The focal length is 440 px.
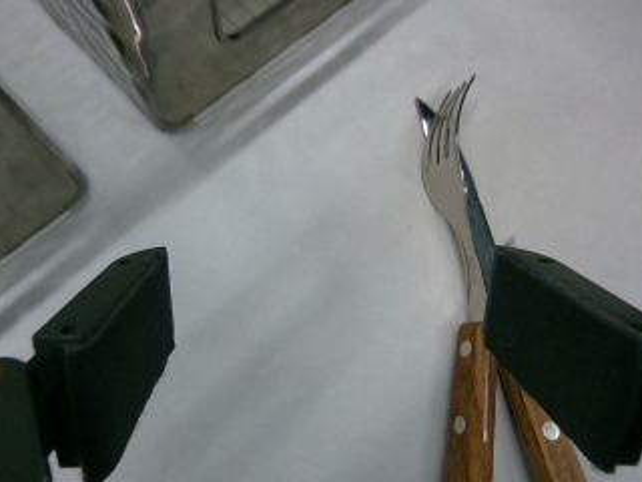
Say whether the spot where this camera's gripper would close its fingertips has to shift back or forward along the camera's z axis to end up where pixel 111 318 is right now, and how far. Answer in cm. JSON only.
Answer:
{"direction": "back", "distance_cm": 4.5}

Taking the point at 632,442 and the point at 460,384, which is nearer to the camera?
the point at 632,442

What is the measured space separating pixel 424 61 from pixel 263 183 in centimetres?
10.0

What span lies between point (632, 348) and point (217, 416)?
0.435 feet

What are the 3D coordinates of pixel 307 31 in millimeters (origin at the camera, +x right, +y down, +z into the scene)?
(-6, -99, 205)

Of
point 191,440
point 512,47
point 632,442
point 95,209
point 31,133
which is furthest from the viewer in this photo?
point 512,47

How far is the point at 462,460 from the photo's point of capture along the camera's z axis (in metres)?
0.151

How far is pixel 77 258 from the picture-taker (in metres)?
0.169

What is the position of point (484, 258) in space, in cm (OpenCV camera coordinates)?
(6.5, 0.7, 17.8)

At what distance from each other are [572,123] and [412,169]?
0.081 metres

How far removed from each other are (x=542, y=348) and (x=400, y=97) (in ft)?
0.489

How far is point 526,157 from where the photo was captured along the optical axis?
0.200 meters

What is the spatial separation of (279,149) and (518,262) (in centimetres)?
12.6

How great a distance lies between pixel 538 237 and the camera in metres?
0.189

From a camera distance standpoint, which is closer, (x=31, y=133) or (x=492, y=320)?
(x=492, y=320)

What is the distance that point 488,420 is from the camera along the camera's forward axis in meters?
0.154

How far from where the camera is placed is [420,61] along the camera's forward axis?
211 millimetres

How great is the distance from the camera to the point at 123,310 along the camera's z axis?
72 mm

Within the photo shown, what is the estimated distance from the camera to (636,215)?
196 mm

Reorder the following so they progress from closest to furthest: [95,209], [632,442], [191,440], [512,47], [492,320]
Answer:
[632,442]
[492,320]
[191,440]
[95,209]
[512,47]

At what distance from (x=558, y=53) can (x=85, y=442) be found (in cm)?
25.0

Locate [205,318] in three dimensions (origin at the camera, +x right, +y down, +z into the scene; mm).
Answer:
(-45, 30, 167)

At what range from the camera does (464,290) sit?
7.08 inches

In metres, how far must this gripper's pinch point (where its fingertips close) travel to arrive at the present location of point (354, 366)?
0.067

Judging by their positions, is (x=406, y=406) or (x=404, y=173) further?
(x=404, y=173)

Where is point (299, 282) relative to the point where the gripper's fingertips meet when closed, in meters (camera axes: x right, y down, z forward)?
(-0.011, 0.009, 0.060)

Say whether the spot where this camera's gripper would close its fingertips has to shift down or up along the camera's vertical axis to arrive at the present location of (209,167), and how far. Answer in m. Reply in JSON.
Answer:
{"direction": "up", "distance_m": 0.039}
